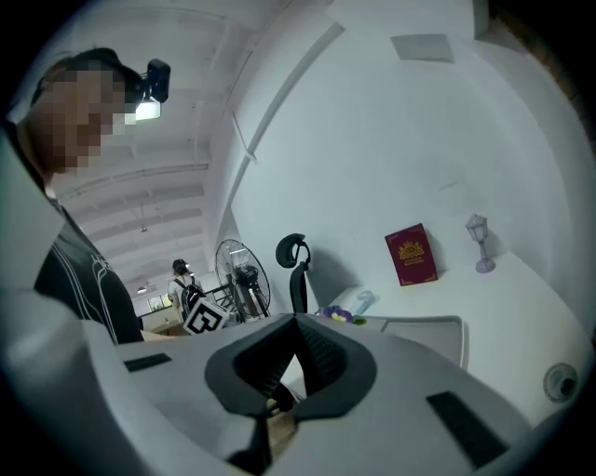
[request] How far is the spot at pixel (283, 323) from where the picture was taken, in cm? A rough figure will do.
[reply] 9 cm.
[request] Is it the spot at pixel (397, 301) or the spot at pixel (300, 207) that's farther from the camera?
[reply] The spot at pixel (300, 207).
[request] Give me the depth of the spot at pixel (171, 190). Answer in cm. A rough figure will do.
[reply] 255 cm.
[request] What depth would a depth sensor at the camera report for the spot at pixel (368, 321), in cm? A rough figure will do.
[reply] 37 cm.
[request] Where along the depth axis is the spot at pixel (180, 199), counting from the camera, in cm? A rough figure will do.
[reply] 281 cm.
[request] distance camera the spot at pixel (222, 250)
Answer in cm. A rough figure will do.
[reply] 123 cm.
